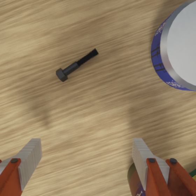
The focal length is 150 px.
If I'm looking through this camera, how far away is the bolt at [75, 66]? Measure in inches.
6.3 inches
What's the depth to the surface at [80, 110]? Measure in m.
0.175 metres
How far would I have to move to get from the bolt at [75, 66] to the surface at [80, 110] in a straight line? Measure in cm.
5.0 centimetres
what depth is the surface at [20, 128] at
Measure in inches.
7.0 inches
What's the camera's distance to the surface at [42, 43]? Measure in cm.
16.9 centimetres
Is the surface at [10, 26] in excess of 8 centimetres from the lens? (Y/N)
Y
